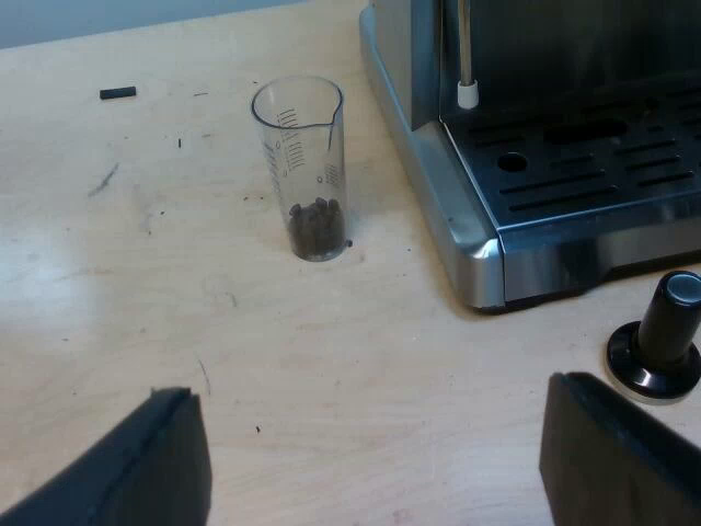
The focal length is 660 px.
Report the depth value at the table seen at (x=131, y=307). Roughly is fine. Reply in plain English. The camera is 17 in from the table seen at (x=131, y=307).
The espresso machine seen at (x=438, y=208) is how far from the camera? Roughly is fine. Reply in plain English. The espresso machine seen at (x=438, y=208) sits about 16 in away.
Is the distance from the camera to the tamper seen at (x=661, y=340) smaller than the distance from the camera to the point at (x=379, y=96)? yep
